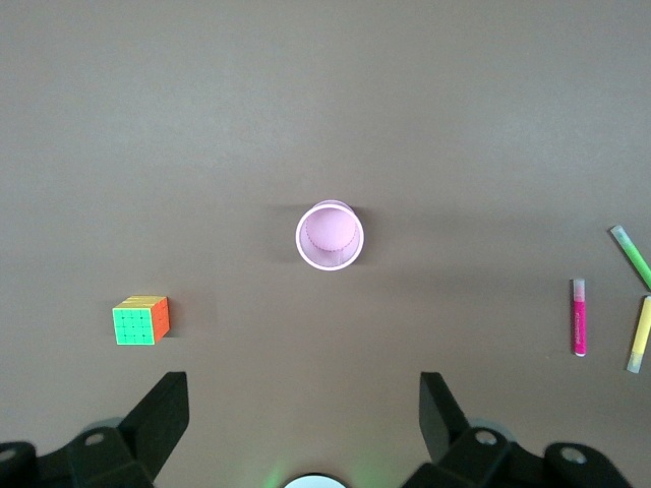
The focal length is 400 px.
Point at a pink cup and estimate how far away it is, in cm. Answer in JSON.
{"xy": [329, 231], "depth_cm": 61.0}
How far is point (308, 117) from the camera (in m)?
0.585
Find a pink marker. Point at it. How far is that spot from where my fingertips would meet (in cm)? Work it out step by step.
Where the fingertips would meet: at (303, 397), depth ~ 16.4 cm
Pink marker: at (580, 284), depth ~ 62.6 cm
Ahead = object depth - fingertip depth = 62.6 - 16.4 = 46.2 cm
Right of the fingertips ~ 41.4 cm
Down from the fingertips ~ -0.5 cm
Total distance = sqrt(ahead**2 + right**2 + down**2) = sqrt(46.2**2 + 41.4**2 + (-0.5)**2) = 62.0 cm
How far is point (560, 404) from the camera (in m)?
0.673
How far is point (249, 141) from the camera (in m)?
0.594
